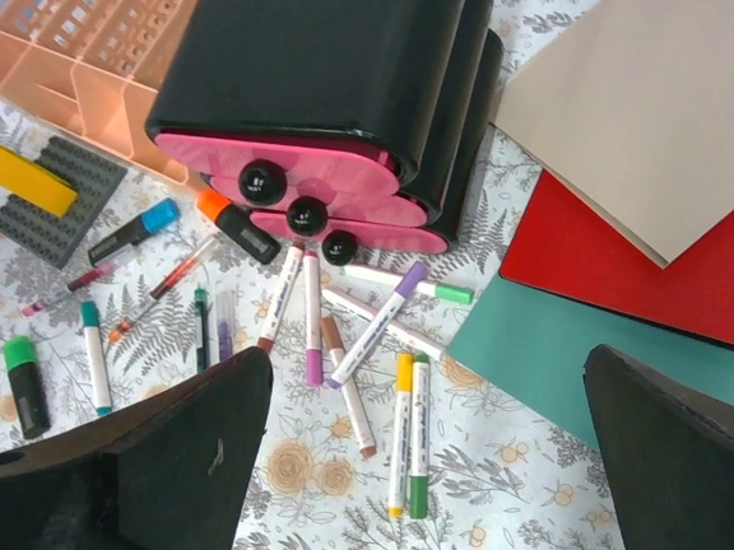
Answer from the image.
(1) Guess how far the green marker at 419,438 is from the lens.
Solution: Maybe 41.3 cm.
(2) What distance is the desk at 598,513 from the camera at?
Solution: Maybe 36.0 cm.
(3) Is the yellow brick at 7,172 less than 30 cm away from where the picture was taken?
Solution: no
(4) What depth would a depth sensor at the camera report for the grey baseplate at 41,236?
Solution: That's 64.7 cm.
